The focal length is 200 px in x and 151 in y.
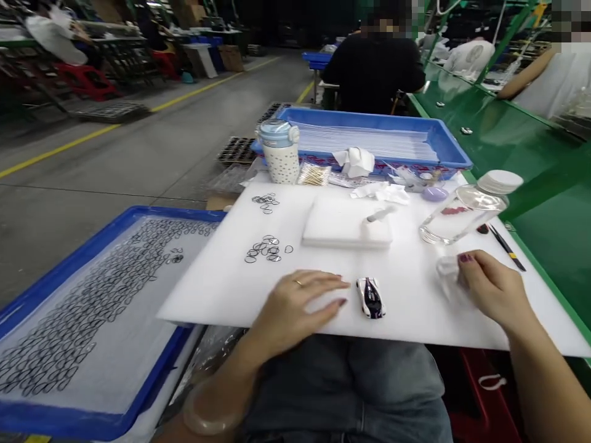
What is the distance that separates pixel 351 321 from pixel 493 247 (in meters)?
0.33

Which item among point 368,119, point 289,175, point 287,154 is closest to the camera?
point 287,154

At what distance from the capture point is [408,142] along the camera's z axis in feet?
2.03

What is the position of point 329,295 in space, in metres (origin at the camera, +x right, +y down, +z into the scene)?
(0.042, 0.118, 0.230)

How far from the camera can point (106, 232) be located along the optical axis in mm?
655

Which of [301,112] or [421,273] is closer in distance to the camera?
[421,273]

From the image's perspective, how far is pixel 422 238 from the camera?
0.34 metres

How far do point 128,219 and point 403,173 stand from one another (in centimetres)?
82.0

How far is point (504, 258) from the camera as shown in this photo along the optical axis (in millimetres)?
301

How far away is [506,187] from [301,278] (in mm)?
288

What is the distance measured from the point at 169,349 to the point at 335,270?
370mm

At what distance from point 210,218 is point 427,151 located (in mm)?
752

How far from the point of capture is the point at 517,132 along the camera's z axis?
1.17 m

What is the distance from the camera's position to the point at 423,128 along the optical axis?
628 millimetres

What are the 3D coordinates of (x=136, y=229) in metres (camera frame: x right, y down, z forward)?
(-0.502, 0.033, 0.719)

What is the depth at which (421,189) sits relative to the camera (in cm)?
45.1

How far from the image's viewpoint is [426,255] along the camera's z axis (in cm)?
31.8

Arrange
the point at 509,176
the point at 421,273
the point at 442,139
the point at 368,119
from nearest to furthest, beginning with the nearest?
the point at 509,176 → the point at 421,273 → the point at 442,139 → the point at 368,119

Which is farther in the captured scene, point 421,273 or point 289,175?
point 289,175

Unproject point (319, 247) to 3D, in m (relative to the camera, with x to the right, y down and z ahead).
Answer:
(0.045, 0.063, 0.350)

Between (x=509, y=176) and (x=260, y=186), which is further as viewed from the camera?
(x=260, y=186)

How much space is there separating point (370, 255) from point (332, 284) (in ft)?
0.41

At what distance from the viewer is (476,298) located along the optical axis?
0.20m
